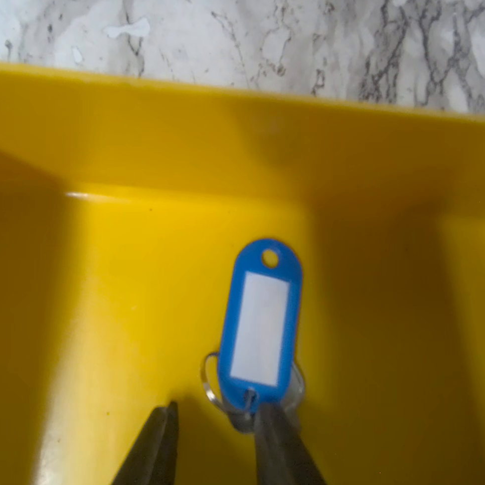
From the hand's current position, the blue oblong plastic tag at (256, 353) is to the right.
Along the tool axis, the blue oblong plastic tag sits beyond the tool tip by 0.014 m.
Judging by the wrist camera, the tool tip reaches alignment with the blue oblong plastic tag by moving up.
